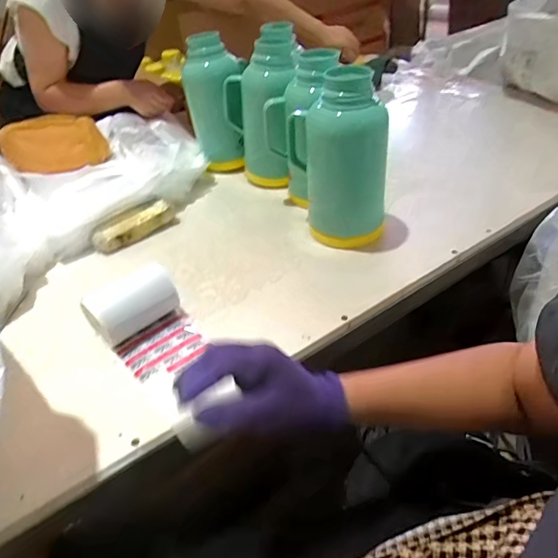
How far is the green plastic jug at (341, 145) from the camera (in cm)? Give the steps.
Opposite edges: (346, 66), (346, 248)
Actual size ≈ 29.5 cm
Apparent size = 248 − 66 = 182 px
Focal length ≈ 440 px
Distance from the camera = focal length × actual size / apparent size = 440 × 29.5 / 182 = 71.3 cm
